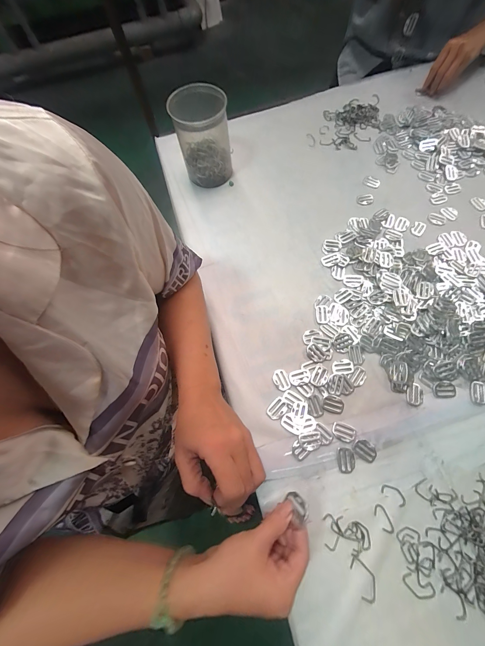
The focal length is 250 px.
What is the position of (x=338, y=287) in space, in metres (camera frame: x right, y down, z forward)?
(0.174, -0.065, 0.457)

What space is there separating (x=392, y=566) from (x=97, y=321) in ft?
1.481

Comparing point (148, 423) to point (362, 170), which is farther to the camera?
point (362, 170)

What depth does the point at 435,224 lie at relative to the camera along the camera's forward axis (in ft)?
1.620

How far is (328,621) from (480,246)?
2.079ft

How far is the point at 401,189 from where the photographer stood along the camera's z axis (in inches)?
20.66

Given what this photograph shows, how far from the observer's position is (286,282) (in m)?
0.477

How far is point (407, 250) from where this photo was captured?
0.472 meters

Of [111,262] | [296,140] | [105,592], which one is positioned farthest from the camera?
[296,140]

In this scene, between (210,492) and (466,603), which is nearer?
(210,492)

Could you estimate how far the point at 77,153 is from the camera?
16.4 centimetres

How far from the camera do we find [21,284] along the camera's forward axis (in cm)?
14.8

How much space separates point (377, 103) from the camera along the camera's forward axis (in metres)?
0.609

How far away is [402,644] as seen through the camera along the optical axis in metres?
0.292

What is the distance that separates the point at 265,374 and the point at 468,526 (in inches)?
12.94

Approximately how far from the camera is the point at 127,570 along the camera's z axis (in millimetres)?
240

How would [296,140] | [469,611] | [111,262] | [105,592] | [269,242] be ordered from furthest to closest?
[296,140]
[269,242]
[469,611]
[105,592]
[111,262]

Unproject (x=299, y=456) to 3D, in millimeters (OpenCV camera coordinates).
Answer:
(83, 194, 365)

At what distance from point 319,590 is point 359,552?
2.70 inches

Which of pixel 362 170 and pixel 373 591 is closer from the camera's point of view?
pixel 373 591

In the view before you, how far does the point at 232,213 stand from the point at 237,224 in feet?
0.087

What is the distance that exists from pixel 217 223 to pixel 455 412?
52.8 centimetres

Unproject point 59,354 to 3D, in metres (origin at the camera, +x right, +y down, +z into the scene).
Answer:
(-0.130, 0.023, 0.184)
